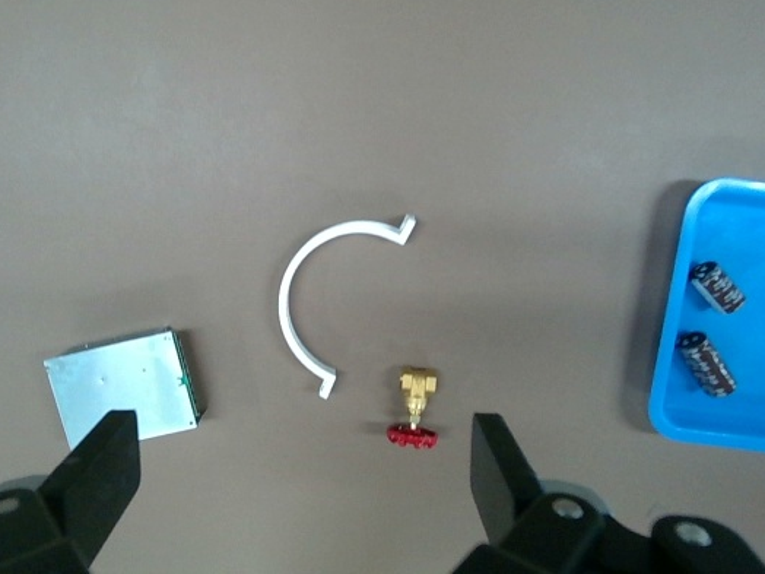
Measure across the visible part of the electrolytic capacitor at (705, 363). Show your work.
True size ≈ 6.7 cm
Endpoints: (687, 333), (725, 394)
Apparent size = √((725 − 687)² + (394 − 333)²) = 72 px
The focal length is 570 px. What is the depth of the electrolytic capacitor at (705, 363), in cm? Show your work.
Depth = focal length × true size ÷ apparent size = 570 × 6.7 ÷ 72 = 53.0 cm
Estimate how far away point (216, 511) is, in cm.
59.8
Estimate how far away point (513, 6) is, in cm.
54.6
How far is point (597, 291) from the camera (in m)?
0.57
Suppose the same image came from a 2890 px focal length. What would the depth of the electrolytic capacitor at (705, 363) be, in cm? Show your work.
Depth = focal length × true size ÷ apparent size = 2890 × 6.7 ÷ 72 = 268.9 cm
